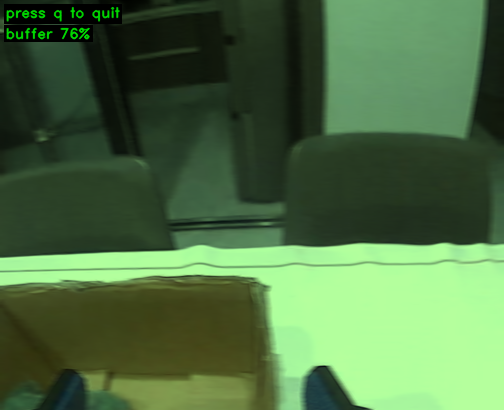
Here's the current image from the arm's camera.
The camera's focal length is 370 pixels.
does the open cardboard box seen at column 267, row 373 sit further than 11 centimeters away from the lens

Yep.

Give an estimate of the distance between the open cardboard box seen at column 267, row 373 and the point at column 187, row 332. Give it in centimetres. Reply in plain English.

roughly 10.5 centimeters

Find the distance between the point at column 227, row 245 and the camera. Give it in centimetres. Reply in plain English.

Somewhere near 162.6 centimeters.

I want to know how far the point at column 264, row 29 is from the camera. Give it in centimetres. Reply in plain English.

Close to 130.0 centimeters.

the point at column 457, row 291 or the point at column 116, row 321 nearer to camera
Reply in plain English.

Going with the point at column 116, row 321.

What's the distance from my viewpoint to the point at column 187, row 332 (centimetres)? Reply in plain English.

I'd say 29.5 centimeters.

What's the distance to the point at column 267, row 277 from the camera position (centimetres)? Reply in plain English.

Looks like 46.6 centimeters.

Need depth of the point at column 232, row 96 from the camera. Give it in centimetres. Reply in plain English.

It's 148.0 centimeters away.

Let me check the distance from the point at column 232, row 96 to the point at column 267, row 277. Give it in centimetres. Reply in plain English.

I'd say 114.8 centimeters.

